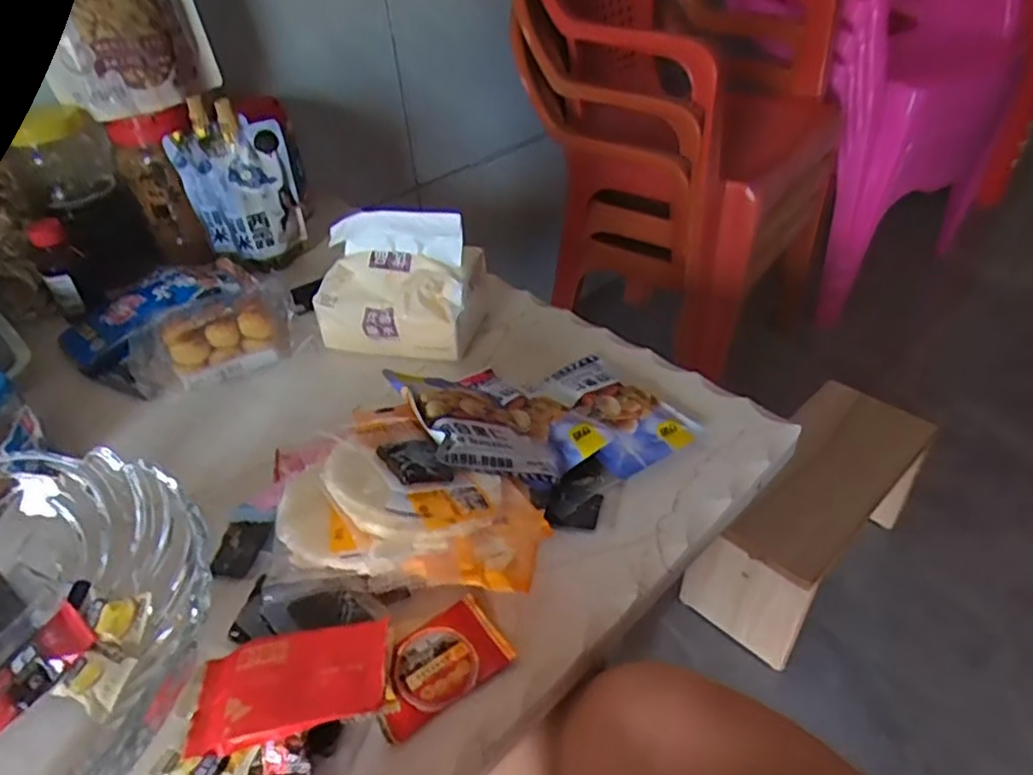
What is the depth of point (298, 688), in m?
0.348
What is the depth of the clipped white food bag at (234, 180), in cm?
70.9
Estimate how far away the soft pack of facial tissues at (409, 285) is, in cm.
60.4
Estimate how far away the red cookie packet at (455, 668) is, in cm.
38.4
